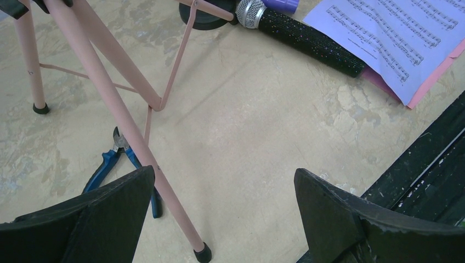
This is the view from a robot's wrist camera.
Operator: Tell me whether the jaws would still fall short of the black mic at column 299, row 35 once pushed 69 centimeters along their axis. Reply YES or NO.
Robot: NO
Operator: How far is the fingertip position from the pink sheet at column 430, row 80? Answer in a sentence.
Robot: From the end effector fingertips to the pink sheet at column 430, row 80 it is 40.6 centimeters.
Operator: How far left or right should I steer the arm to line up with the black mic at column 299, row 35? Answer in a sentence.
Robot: The side-to-side move that centers the gripper on the black mic at column 299, row 35 is 11.1 centimeters right.
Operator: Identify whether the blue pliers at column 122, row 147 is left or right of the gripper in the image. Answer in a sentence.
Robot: Compared with the jaws, the blue pliers at column 122, row 147 is off to the left.
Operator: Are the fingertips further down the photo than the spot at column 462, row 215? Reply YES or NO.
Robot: NO.
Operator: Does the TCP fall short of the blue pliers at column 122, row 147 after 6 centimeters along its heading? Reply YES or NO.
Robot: YES
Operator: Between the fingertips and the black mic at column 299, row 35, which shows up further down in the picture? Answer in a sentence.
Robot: The fingertips are further down in the picture.
